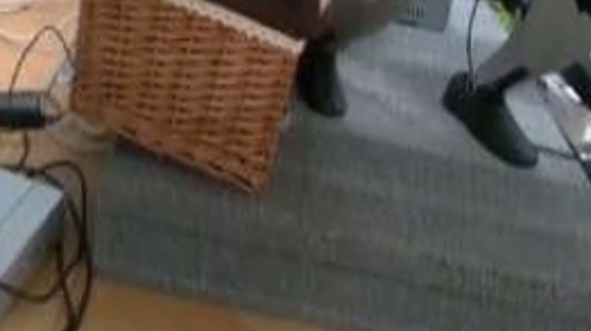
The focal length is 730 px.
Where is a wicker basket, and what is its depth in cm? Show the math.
Position in the image: (186, 78)
Edges: (77, 36), (281, 118)
Size in pixels = √((281 − 77)² + (118 − 36)²) = 220 px
True size ≈ 28.8 cm
Depth = focal length × true size ÷ size in pixels = 730 × 28.8 ÷ 220 = 95.6 cm
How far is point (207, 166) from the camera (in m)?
1.015
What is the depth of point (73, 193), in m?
1.152
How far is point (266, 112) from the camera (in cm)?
98.0
